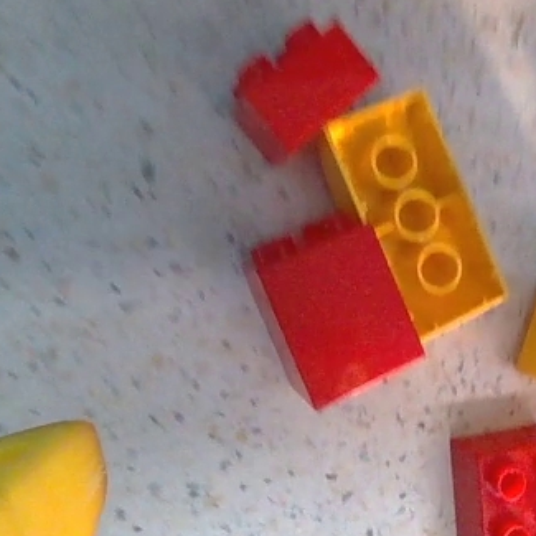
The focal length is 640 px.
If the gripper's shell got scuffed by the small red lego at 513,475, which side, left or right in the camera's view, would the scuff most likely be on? right
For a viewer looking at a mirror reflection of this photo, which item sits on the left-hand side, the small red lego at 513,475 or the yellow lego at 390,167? the small red lego
